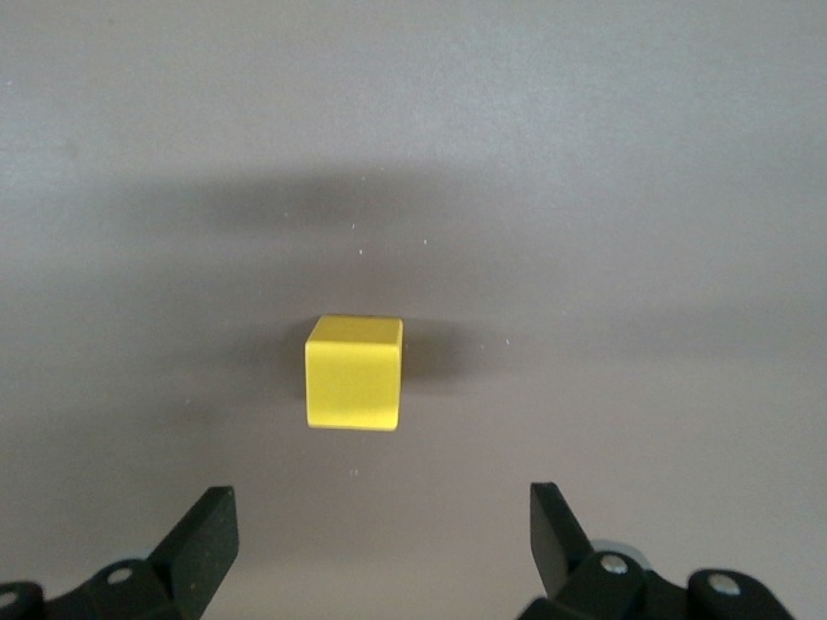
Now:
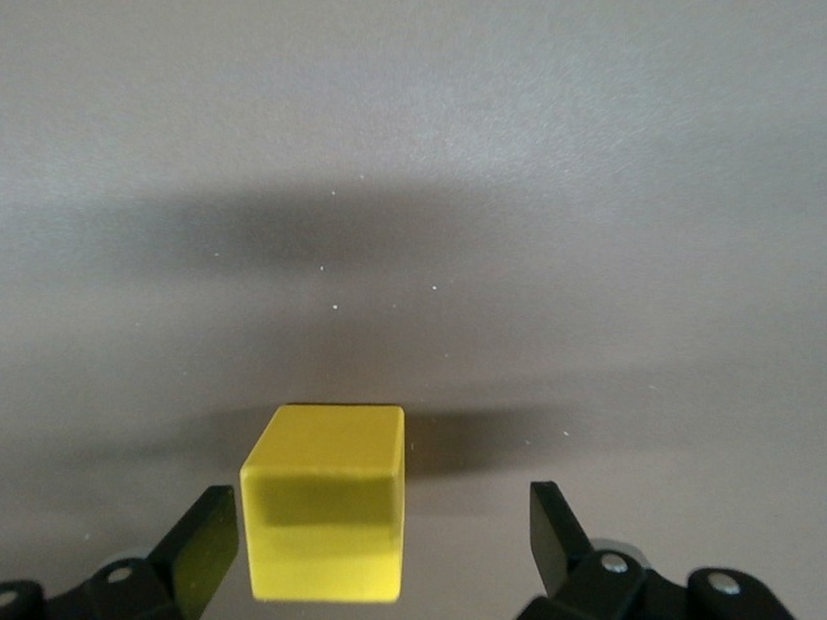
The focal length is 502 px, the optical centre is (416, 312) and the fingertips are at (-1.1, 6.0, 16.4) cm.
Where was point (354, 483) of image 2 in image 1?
[373, 355]
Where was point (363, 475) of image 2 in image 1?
[378, 350]
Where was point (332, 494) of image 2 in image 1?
[359, 360]
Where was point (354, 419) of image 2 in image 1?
[370, 324]
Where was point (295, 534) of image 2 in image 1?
[335, 383]
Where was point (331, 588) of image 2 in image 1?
[355, 418]
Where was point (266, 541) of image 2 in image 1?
[318, 388]
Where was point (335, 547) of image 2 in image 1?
[359, 393]
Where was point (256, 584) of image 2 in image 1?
[310, 416]
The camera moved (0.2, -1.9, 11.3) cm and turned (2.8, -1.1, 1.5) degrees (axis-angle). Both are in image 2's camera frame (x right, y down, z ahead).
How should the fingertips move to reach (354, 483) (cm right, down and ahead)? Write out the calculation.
Same point in image 1: (373, 355)
Lens distortion: small
Without the rotation = (373, 355) rotated by (-2.8, 1.1, -1.5) degrees = (384, 381)
Disparity in y = 381 − 483 = -102 px
Pixels from centre = 381 − 312 = 69 px
Depth = (focal length × move down − pixels from centre × move ahead) / disparity = (502 × (-1.9) − 69 × 11.3) / (-102) = (-953.8 − 779.7) / (-102) = -1733.5 / (-102) = 17.0 cm
Right of the camera = (x − centre x) × depth / focal length = (354 − 416) × 17.0 / 502 = -2.1 cm
Down from the camera = (y − centre y) × depth / focal length = (483 − 312) × 17.0 / 502 = 5.8 cm
From the fingertips = (right, down, depth) − fingertips = (-2.1, 5.8, 17.0) − (-1.1, 6.0, 16.4) = (-1.0, -0.2, 0.6) cm
Would the fingertips close on that exact spot? maybe
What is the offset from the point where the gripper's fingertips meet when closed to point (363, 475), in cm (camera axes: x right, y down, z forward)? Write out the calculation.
Same point in image 1: (378, 350)
Lens distortion: small
Without the rotation = (378, 350) rotated by (-2.8, 1.1, -1.5) degrees = (389, 376)
Disparity in y = 376 − 475 = -99 px
Pixels from centre = 376 − 312 = 64 px
Depth = (focal length × move down − pixels from centre × move ahead) / disparity = (502 × (-1.9) − 64 × 11.3) / (-99) = (-953.8 − 723.2) / (-99) = -1677 / (-99) = 16.9 cm
Right of the camera = (x − centre x) × depth / focal length = (363 − 416) × 16.9 / 502 = -1.8 cm
Down from the camera = (y − centre y) × depth / focal length = (475 − 312) × 16.9 / 502 = 5.5 cm
From the fingertips = (right, down, depth) − fingertips = (-1.8, 5.5, 16.9) − (-1.1, 6.0, 16.4) = (-0.7, -0.5, 0.5) cm
Would the fingertips close on that exact spot? maybe
